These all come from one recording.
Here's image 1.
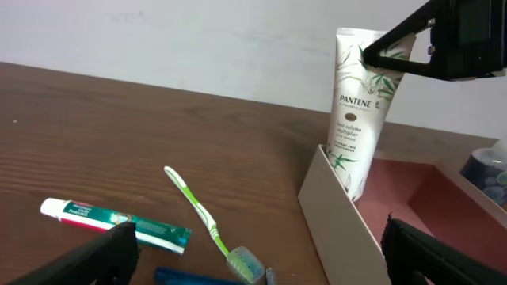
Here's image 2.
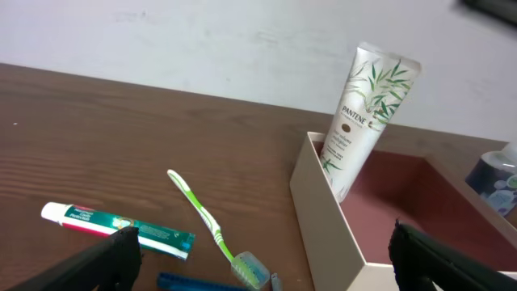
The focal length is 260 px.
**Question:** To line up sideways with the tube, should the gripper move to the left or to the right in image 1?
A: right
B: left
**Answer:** A

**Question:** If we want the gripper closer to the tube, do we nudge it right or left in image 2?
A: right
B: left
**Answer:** B

